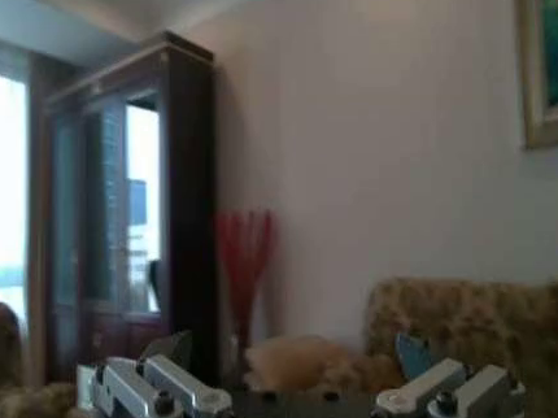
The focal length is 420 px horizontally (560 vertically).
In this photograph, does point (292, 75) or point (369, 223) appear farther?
point (292, 75)

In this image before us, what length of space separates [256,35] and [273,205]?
0.850 m

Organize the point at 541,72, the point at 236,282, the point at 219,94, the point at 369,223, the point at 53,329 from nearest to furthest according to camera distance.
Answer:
the point at 541,72
the point at 369,223
the point at 236,282
the point at 219,94
the point at 53,329

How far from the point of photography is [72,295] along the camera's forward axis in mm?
3218

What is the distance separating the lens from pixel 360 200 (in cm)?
225.3

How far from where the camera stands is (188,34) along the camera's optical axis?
10.310 feet

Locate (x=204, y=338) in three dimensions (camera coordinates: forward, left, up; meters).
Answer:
(2.696, 0.484, -0.619)

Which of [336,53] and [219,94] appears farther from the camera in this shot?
[219,94]

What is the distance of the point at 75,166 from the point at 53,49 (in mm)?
744

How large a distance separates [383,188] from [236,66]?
122.8cm

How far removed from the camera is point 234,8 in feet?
9.425

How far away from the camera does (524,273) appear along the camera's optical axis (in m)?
1.796

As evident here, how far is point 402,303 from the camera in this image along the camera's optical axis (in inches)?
70.70

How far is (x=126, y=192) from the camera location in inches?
111.90

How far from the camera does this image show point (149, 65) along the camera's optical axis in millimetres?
2662

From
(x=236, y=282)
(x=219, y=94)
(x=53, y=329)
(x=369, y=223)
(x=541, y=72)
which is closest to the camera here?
(x=541, y=72)

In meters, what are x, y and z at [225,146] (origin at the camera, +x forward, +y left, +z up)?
(2.865, 0.372, 0.323)

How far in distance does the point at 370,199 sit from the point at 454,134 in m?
0.471

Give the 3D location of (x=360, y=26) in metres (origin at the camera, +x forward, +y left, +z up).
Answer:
(2.298, -0.436, 0.744)

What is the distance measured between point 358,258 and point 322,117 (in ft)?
2.091

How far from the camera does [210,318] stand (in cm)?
276.8

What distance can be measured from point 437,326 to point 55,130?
10.757 ft
